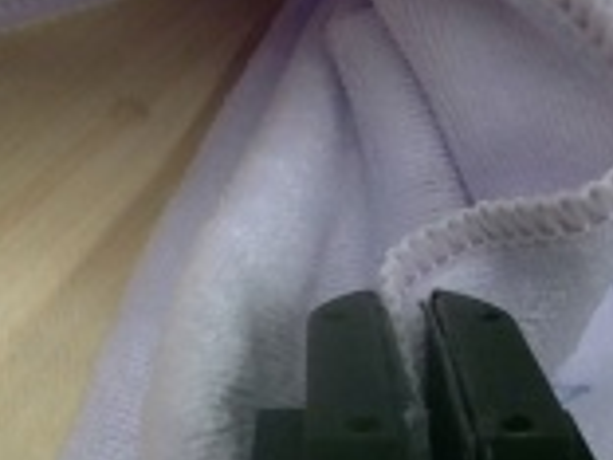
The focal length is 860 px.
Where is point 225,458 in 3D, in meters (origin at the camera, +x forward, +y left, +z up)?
(0.094, 0.009, -0.026)

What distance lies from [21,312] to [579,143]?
81 mm

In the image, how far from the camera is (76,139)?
0.143 metres

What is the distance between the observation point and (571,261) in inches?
4.38

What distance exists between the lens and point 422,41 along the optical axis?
0.395 feet

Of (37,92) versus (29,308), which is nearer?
(29,308)

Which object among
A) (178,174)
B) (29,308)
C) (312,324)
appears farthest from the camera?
(178,174)

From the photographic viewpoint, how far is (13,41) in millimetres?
149

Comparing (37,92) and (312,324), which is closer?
(312,324)

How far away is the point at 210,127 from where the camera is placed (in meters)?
0.152

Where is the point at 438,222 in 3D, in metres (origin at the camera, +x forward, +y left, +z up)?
(0.109, -0.017, 0.001)

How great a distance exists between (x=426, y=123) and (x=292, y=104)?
0.021 meters

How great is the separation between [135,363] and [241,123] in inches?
2.15

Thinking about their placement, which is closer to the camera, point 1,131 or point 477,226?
point 477,226

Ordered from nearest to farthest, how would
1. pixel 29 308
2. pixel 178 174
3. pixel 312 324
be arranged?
pixel 312 324 < pixel 29 308 < pixel 178 174

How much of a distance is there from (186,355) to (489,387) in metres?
0.037

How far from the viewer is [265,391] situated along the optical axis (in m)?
0.099

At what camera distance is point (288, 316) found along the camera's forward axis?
0.105 m

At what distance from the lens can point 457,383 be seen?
0.085 metres

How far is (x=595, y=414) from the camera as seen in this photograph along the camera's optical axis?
0.128 metres

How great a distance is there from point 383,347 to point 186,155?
6.8 centimetres

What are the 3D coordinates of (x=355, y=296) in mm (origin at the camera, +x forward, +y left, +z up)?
(101, -6, -8)
